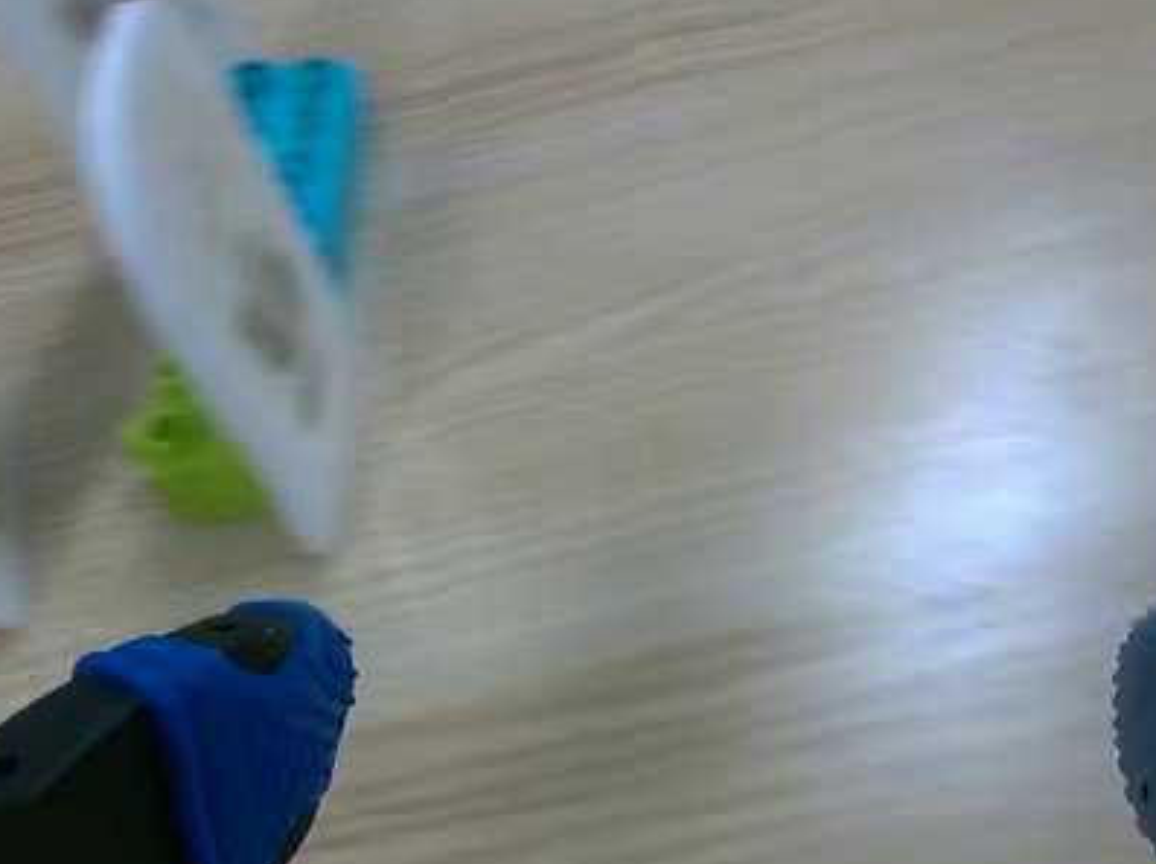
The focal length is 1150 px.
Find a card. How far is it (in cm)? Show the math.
Location: (237, 298)
Edges: (99, 47), (345, 489)
Span in the image = sqrt((345 - 99)^2 + (489 - 47)^2) = 506 px
True span ≈ 9.7 cm
Distance = focal length * true span / span in the image = 1150 * 9.7 / 506 = 22.0 cm
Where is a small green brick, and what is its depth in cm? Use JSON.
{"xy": [184, 458], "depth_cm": 22.9}
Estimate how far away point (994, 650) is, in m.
0.215
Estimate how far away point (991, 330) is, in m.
0.250
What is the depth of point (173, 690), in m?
0.091
